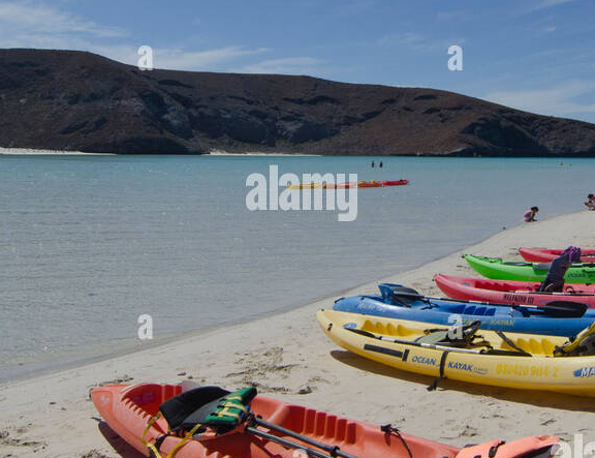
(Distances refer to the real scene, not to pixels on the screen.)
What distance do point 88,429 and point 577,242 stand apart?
15.3 meters

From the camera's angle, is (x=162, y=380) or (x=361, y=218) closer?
(x=162, y=380)

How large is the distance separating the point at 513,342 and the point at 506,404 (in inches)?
37.9

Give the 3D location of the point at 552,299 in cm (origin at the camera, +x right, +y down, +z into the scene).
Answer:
(355, 99, 935)

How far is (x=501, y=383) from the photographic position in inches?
266

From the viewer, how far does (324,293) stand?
41.5 ft

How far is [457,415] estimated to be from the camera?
6334 millimetres

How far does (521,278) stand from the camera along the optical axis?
1177 cm

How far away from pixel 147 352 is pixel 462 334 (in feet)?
13.4

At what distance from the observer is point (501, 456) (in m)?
3.87

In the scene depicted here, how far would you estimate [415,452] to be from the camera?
4.83 meters

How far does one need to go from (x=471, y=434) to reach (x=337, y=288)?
726 cm

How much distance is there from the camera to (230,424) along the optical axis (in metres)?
5.24

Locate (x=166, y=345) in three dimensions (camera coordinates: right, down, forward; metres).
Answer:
(-1.78, 1.61, 9.18)

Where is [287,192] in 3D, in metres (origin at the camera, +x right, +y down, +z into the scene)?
(-0.62, -2.26, 43.47)

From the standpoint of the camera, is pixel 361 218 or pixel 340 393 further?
pixel 361 218

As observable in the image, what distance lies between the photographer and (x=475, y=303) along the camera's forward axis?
924 centimetres

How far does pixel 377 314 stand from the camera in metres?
8.88

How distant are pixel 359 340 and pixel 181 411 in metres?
3.00

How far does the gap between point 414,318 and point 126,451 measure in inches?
171
